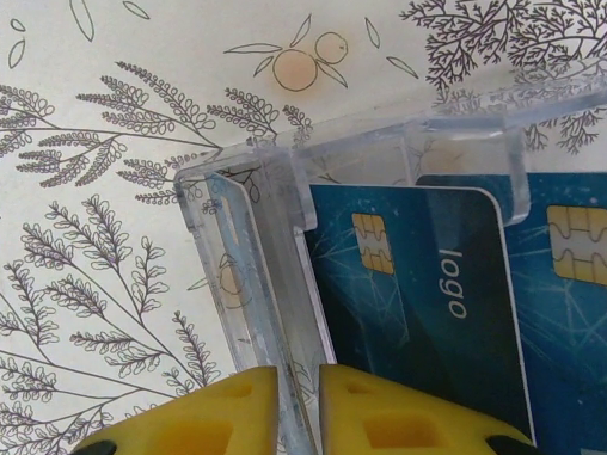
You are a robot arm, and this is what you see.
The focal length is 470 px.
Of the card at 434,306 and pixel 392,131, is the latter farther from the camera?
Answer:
Yes.
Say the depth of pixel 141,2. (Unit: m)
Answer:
0.114 metres.
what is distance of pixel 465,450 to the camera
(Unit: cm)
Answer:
6.2 centimetres.
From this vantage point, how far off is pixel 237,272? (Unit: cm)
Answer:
13.4 centimetres.
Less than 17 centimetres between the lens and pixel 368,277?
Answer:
Yes.
